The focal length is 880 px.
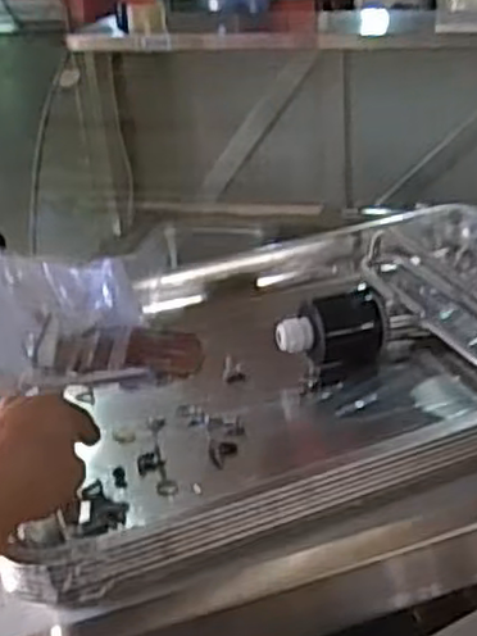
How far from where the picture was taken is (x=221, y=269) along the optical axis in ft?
3.142

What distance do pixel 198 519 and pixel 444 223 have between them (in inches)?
21.70

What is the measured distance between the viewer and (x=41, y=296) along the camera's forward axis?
0.882 metres

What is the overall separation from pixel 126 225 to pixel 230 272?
4.355 ft

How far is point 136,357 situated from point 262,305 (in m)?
0.161

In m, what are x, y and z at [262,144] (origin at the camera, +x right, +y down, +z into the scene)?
(0.062, -0.438, 2.234)

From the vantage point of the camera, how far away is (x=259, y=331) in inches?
35.51

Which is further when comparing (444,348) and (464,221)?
(464,221)

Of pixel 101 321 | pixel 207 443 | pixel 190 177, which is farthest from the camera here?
pixel 190 177

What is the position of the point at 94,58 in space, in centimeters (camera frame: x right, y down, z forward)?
(-32.9, -59.8, 209.4)

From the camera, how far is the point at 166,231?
233.0 centimetres

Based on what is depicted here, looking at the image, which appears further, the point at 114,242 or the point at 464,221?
the point at 114,242

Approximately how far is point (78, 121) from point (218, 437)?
153.6cm

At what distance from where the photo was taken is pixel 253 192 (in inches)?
89.36

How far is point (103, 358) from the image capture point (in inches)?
32.99

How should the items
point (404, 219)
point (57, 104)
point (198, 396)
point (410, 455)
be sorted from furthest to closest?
point (57, 104)
point (404, 219)
point (198, 396)
point (410, 455)

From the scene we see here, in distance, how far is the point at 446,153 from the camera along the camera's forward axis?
6.628 feet

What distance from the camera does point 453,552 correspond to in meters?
0.695

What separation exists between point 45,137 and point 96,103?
0.146m

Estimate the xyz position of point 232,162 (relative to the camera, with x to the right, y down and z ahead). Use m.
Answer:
(-0.012, -0.401, 2.291)

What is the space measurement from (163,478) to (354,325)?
219 mm

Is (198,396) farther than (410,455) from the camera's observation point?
Yes

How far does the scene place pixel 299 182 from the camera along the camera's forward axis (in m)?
2.207
